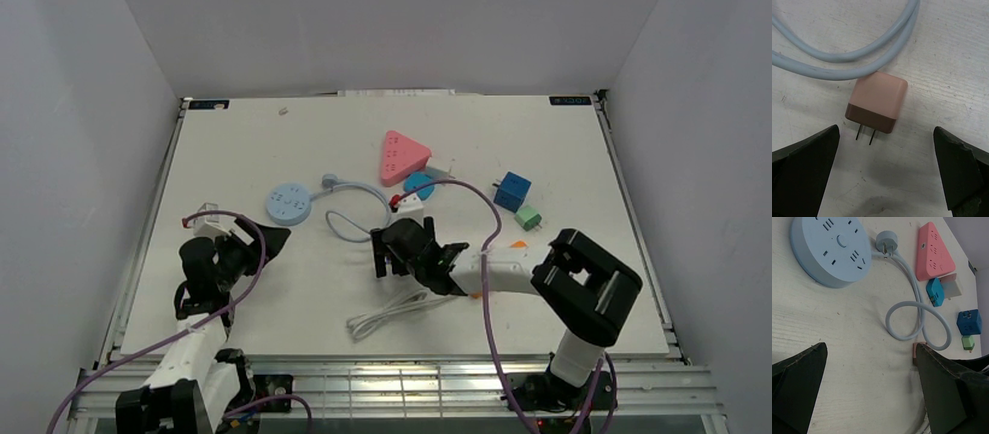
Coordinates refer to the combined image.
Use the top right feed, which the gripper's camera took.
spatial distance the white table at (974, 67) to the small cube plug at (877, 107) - 9.2 cm
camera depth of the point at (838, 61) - 16.8 cm
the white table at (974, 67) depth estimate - 14.9 cm
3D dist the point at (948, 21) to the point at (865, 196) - 17.9 cm
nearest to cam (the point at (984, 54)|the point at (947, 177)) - The point at (947, 177)
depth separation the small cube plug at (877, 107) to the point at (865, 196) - 2.8 cm
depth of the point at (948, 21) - 15.2 cm
